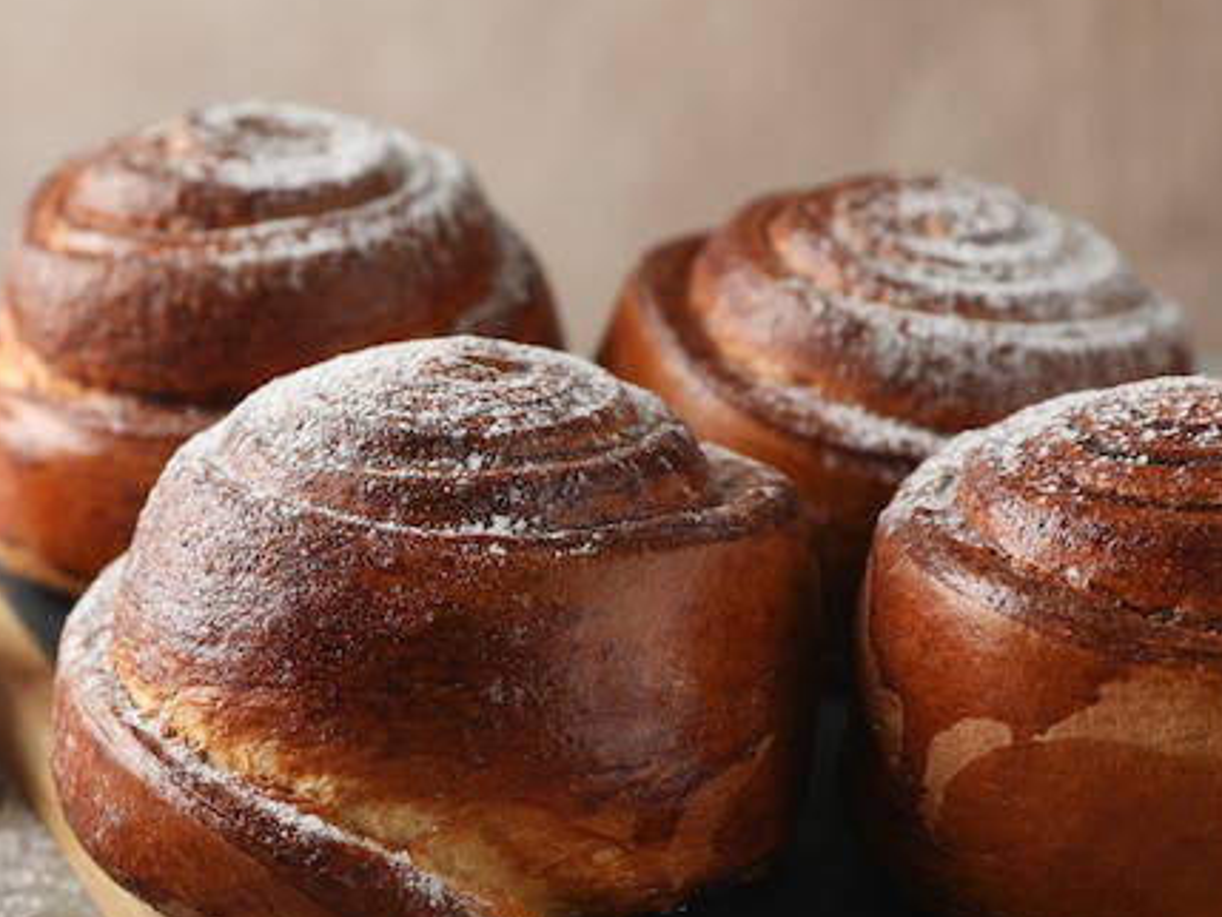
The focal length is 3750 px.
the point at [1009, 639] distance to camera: 20.0 in.
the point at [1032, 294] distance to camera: 23.5 in.
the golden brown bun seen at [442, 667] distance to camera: 20.1 in.
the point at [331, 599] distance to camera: 20.2 in.
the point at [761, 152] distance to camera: 37.2 in.
